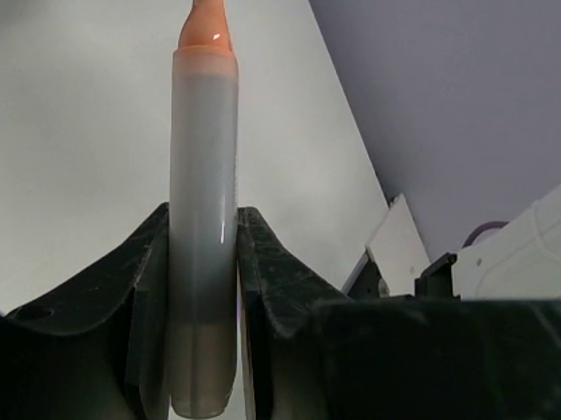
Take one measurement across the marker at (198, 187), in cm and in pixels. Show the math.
Physical size ≈ 1.5 cm
Opposite edges: (170, 187), (235, 188)
Apparent size = √((235 - 170)² + (188 - 187)²) = 65 px
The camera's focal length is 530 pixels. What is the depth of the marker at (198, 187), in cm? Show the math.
Depth = focal length · physical size / apparent size = 530 · 1.5 / 65 = 12.2 cm
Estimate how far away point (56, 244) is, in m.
0.291
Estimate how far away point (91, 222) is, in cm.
31.4
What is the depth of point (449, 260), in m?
0.472
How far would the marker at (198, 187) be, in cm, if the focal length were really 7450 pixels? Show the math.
Depth = focal length · physical size / apparent size = 7450 · 1.5 / 65 = 171.9 cm
